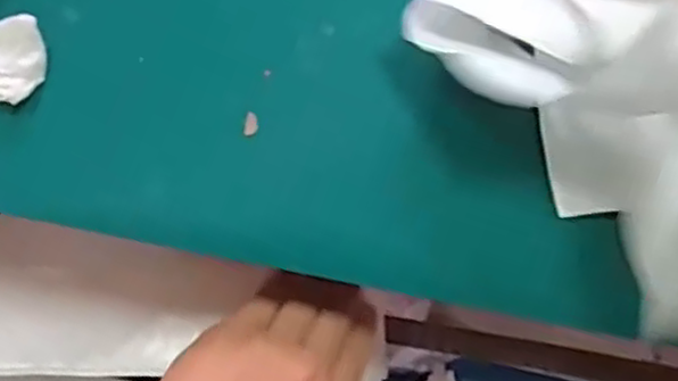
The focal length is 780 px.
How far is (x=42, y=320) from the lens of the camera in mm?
434

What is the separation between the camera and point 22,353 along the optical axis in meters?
0.427

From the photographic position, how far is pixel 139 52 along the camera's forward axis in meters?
0.361

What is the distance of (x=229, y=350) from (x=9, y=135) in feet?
0.463

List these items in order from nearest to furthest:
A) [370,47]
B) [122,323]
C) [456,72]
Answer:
[456,72] < [370,47] < [122,323]

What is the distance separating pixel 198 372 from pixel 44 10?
18.3 cm

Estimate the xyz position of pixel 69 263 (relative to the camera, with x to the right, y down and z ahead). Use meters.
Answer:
(-0.156, 0.043, 0.440)

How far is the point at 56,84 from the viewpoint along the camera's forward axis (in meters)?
0.348

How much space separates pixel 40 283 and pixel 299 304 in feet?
0.510

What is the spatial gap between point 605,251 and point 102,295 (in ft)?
0.865

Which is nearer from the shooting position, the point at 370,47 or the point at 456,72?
the point at 456,72

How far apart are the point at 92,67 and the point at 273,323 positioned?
0.150 meters

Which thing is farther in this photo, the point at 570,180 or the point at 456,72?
the point at 570,180

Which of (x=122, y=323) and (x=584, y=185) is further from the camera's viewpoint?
(x=122, y=323)

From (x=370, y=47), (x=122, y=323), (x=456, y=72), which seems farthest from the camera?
(x=122, y=323)

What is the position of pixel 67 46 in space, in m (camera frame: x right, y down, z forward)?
(-0.128, -0.068, 0.351)

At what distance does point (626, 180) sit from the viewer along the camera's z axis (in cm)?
38.0

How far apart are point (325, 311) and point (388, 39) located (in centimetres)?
13.9

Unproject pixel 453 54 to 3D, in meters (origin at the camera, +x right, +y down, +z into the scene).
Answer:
(0.048, -0.059, 0.346)

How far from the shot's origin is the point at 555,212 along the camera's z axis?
38.7cm

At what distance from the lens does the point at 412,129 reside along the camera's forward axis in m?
0.391

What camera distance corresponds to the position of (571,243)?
386mm

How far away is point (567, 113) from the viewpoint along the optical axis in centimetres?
38.8
